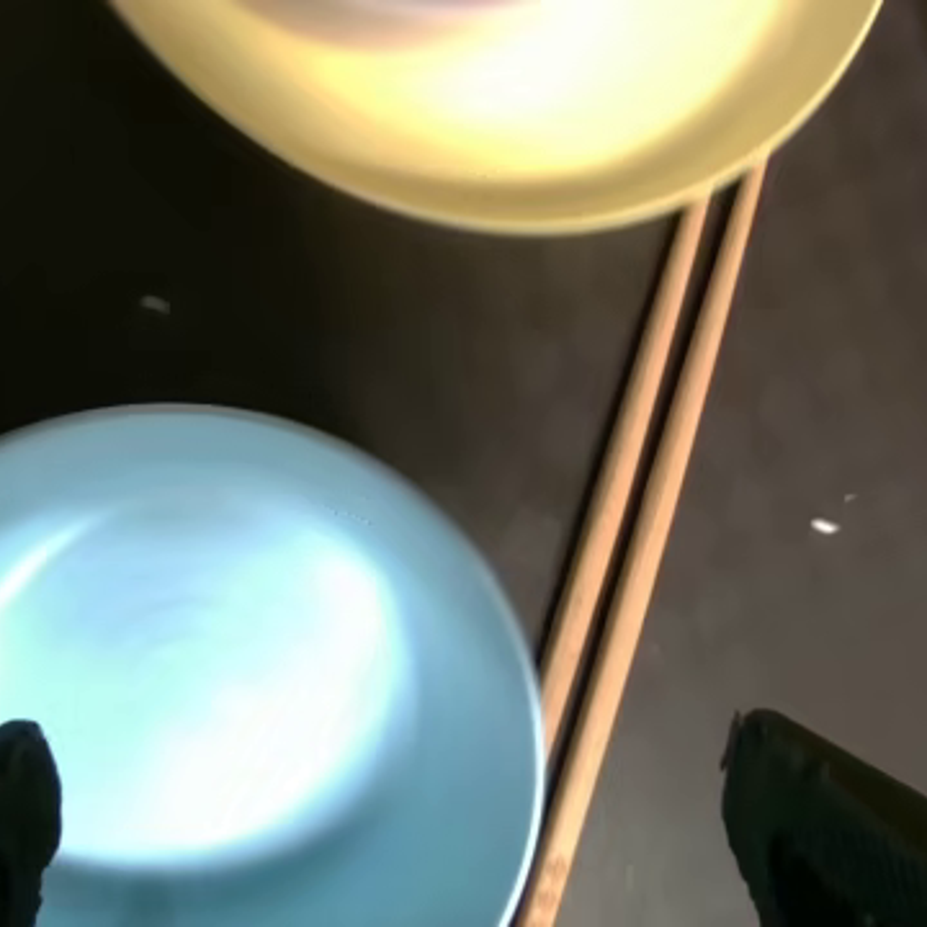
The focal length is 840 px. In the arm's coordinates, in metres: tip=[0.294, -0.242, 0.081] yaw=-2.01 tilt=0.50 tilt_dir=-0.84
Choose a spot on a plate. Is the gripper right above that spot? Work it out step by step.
Plate: at (166, 580)
Spot straight below the gripper: (296, 627)
Error right in the picture: about -0.027 m
Error up in the picture: about 0.011 m
Picture right, in the arm's axes = (cos(yaw), sin(yaw)) = (cos(-2.01), sin(-2.01)) = (-0.425, -0.905)
Picture up, in the arm's axes = (-sin(yaw), cos(yaw)) = (0.905, -0.425)
Move = error right * picture right + error up * picture up = -0.027 * (-0.425, -0.905) + 0.011 * (0.905, -0.425) = (0.021, 0.020) m
Goal = tip + move = (0.294, -0.242) + (0.021, 0.020) = (0.315, -0.222) m
Length of the move = sqrt(0.021^2 + 0.020^2) = 0.029 m
Lined up (within 0.02 m)? 0.029 >= 0.02, so no
